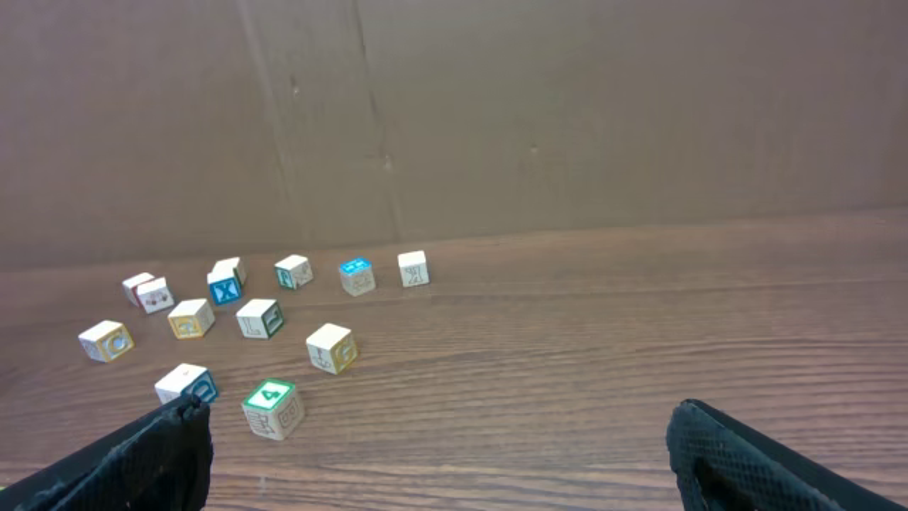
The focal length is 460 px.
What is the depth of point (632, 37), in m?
0.516
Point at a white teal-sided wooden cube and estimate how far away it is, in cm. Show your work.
Pixel: (273, 405)
Edges: (252, 431), (296, 388)
Size in pixels = √((296 − 252)² + (431 − 388)²) = 62 px
Real size ≈ 4.6 cm
Distance from the camera = focal length × real size ÷ size in pixels = 460 × 4.6 ÷ 62 = 34.1 cm
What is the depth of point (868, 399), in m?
0.309
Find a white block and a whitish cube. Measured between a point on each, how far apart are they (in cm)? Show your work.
White block: pixel (332, 349), depth ≈ 39.4 cm
Whitish cube: pixel (105, 339), depth ≈ 46.4 cm
Offset in the image plane ≈ 25.0 cm
Depth offset = 46.4 − 39.4 = 7.0 cm
Total distance = √(offset in the image plane² + depth offset²) = √(25.0² + 7.0²) = 26.0 cm
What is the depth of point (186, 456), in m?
0.083
